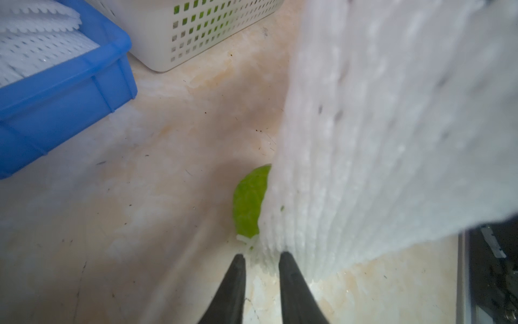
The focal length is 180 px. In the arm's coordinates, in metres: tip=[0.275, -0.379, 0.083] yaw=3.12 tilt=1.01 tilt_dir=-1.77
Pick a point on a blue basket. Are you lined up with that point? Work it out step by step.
Blue basket: pixel (54, 103)
Spot straight below the gripper: (238, 266)
Error right in the picture ≈ -0.142 m
Error up in the picture ≈ 0.091 m
Picture right, in the arm's axes = (cos(yaw), sin(yaw)) = (cos(3.12), sin(3.12)) = (-1.000, 0.022)
Picture up, in the arm's axes = (-sin(yaw), cos(yaw)) = (-0.022, -1.000)
Move = error right * picture right + error up * picture up = -0.142 * (-1.000, 0.022) + 0.091 * (-0.022, -1.000) = (0.140, -0.094) m
Goal = tip + move = (0.275, -0.379) + (0.140, -0.094) = (0.415, -0.473) m
Distance to move = sqrt(0.140^2 + (-0.094)^2) = 0.169 m
Lined up (within 0.02 m)? 0.169 >= 0.02, so no
